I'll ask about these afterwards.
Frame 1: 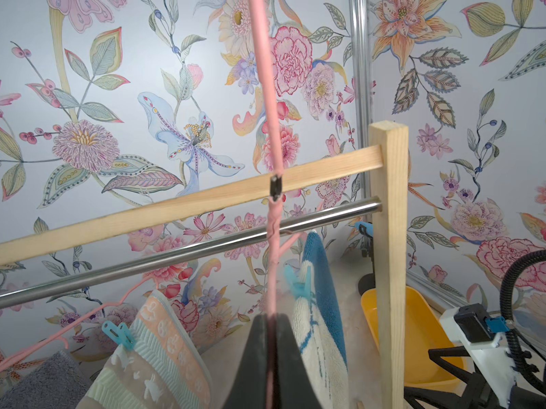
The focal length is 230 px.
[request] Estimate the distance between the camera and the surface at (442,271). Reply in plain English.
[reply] The surface at (442,271) sits about 0.742 meters away.
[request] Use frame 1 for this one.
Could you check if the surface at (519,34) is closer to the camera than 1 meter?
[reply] Yes.
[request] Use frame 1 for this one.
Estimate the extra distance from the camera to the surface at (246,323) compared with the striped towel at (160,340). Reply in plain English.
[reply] It's 0.373 meters farther away.
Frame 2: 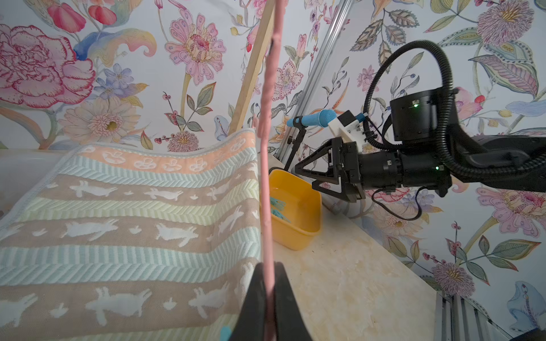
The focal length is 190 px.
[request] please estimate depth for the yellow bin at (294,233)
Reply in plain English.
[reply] That's 0.405 meters.
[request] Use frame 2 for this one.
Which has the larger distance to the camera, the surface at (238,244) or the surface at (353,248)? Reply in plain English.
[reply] The surface at (353,248) sits farther back.
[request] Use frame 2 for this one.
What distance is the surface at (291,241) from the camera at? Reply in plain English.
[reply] Roughly 0.419 meters.
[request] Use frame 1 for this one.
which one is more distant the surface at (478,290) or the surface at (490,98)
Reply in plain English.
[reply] The surface at (478,290), it's more distant.
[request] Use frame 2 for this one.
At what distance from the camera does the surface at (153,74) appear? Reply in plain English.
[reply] Its depth is about 0.451 meters.
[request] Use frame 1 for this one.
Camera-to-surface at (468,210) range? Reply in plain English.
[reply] 0.610 meters.
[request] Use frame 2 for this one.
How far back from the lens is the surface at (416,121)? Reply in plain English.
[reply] 0.247 meters, roughly.
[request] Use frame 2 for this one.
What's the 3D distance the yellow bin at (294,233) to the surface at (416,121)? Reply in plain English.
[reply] It's about 0.280 meters.
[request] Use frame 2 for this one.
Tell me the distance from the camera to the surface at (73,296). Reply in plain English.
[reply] About 0.158 meters.
